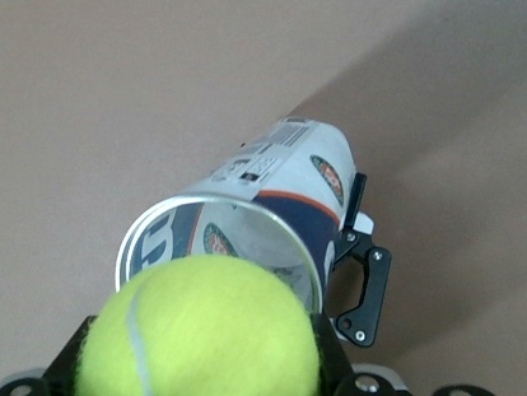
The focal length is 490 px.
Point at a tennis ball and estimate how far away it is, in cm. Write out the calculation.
Pixel: (199, 359)
Edge pixels: (79, 356), (318, 356)
Size in the image = 318 - 79 = 239 px
Physical size ≈ 6.0 cm
Distance = focal length · physical size / size in the image = 490 · 6.0 / 239 = 12.3 cm
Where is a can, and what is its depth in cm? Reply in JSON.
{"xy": [271, 206], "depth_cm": 16.6}
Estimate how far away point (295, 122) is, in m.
0.32
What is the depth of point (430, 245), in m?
0.35
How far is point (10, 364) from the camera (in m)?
0.49
